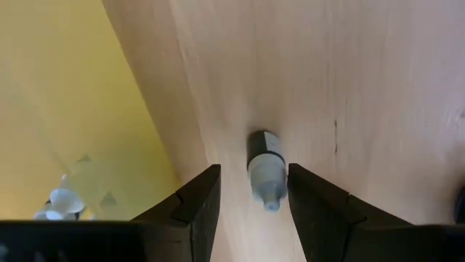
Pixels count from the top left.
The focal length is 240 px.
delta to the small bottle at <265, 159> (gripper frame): right 0.4 centimeters, then up 0.7 centimeters, then forward 0.1 centimeters
